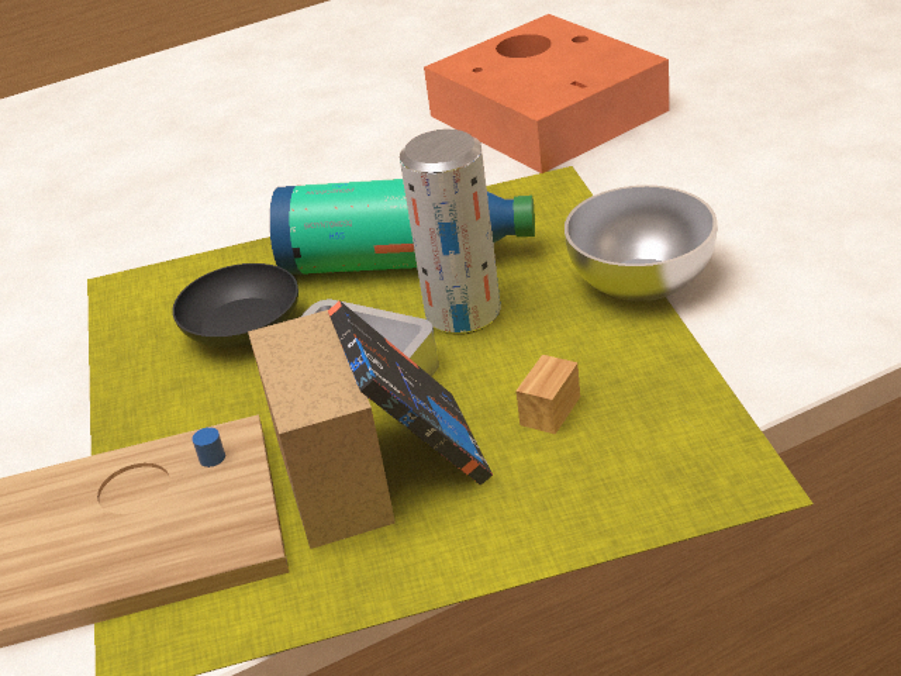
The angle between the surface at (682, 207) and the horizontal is 82 degrees.
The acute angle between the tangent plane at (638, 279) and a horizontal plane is 82 degrees.
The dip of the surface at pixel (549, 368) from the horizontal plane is 0 degrees.
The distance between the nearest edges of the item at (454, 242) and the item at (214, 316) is 88 mm.
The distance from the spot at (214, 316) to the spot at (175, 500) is 198 mm.
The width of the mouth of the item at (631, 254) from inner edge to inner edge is 99 mm.
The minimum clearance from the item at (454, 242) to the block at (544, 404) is 77 mm.
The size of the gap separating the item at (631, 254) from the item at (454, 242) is 51 mm.
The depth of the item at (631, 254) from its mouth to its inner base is 45 mm.
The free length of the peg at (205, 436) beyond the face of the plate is 18 mm.
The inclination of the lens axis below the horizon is 36 degrees.
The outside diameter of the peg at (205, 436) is 16 mm.
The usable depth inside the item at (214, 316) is 20 mm.
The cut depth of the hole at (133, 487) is 3 mm.
